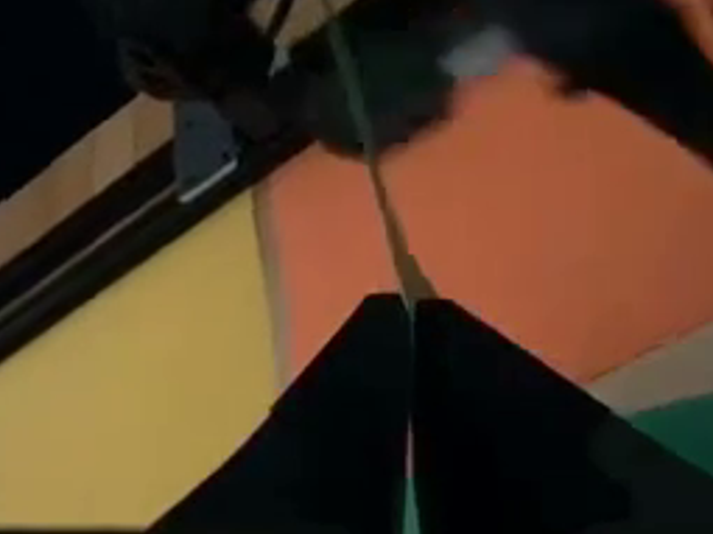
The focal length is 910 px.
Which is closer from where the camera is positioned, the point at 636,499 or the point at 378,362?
the point at 636,499

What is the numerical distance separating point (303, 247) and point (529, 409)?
0.449 meters

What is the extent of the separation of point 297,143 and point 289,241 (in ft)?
0.228

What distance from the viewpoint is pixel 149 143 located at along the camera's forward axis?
66.0cm

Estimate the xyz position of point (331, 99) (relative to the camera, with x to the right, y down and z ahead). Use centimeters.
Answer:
(-1.6, -10.5, 56.0)

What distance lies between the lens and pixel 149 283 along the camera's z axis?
0.602 m

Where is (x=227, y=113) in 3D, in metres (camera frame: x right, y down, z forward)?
(-0.080, -0.096, 0.553)

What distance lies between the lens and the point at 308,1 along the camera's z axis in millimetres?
603

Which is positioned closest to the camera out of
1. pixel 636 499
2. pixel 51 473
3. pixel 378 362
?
pixel 636 499

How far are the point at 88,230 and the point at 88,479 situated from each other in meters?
0.185

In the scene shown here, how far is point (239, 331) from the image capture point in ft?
1.729

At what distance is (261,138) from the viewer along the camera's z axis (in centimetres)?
56.5

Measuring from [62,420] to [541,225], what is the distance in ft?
1.130

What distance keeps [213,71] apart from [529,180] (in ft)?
0.645

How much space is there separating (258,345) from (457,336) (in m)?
0.424

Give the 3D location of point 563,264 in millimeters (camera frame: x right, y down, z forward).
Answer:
(93, -2, 416)

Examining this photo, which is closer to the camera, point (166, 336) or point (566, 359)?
point (566, 359)

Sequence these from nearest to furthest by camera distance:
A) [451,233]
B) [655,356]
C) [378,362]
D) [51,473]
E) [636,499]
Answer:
[636,499] < [378,362] < [655,356] < [451,233] < [51,473]

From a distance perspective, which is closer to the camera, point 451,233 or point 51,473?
point 451,233

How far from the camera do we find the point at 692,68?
20.9 centimetres

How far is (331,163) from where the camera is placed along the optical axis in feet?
1.781

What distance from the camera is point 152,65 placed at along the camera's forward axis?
1.676 ft

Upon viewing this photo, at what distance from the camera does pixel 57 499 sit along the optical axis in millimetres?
562
